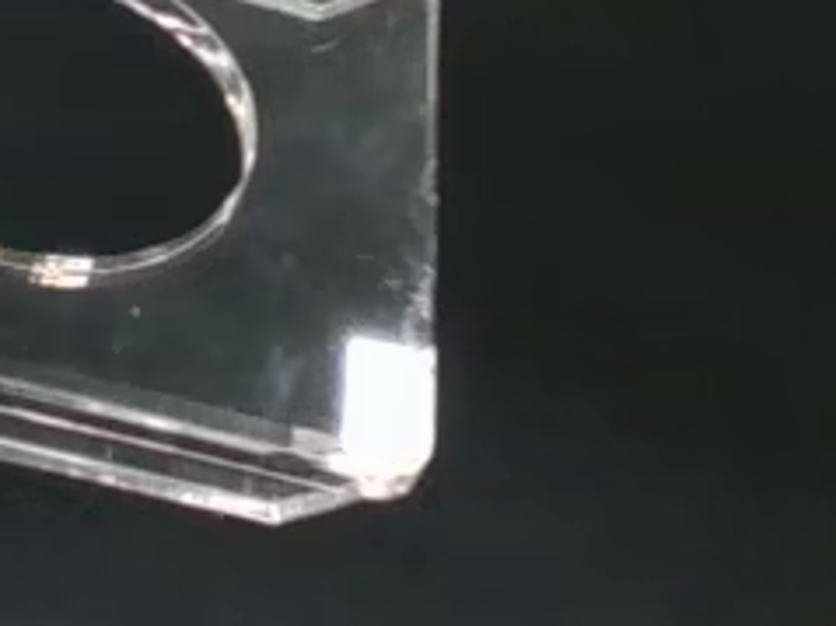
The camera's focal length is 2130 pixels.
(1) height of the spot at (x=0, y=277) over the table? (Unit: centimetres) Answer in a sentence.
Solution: Relative to the table, the height of the spot at (x=0, y=277) is 18.6 centimeters.
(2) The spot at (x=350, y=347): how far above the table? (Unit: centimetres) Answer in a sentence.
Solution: The spot at (x=350, y=347) is 18.6 centimeters above the table.
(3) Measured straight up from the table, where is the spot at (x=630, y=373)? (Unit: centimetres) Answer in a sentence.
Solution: Relative to the table, the height of the spot at (x=630, y=373) is 0.0 centimeters.
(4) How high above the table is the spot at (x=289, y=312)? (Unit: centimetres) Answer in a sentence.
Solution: Measured up from the table, the spot at (x=289, y=312) is at 18.7 centimeters.
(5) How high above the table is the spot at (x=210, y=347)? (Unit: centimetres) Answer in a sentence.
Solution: The spot at (x=210, y=347) is 18.6 centimeters above the table.
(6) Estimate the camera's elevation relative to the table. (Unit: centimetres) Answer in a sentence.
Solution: The lens's height over the table is 34.2 centimeters.
